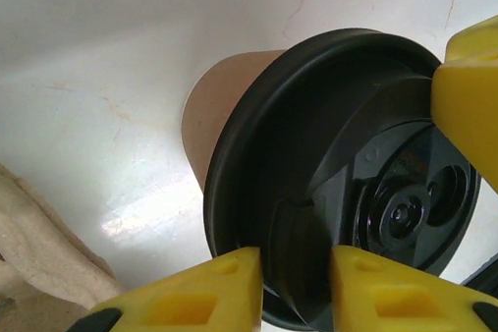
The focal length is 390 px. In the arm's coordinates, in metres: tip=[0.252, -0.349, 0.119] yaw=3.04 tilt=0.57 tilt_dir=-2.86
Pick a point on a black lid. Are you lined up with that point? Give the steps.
Black lid: pixel (331, 156)
Where the gripper would land: (295, 265)
Error right in the picture: about 0.004 m
Error up in the picture: about 0.030 m
Picture right, in the arm's axes = (cos(yaw), sin(yaw)) = (cos(3.04), sin(3.04)) = (-0.995, 0.101)
Picture up, in the arm's axes = (-sin(yaw), cos(yaw)) = (-0.101, -0.995)
Move = error right * picture right + error up * picture up = 0.004 * (-0.995, 0.101) + 0.030 * (-0.101, -0.995) = (-0.007, -0.029) m
New position = tip + move = (0.252, -0.349) + (-0.007, -0.029) = (0.245, -0.378) m
Distance to move = sqrt((-0.007)^2 + (-0.029)^2) = 0.030 m
Lined up (within 0.02 m)? 0.030 >= 0.02, so no
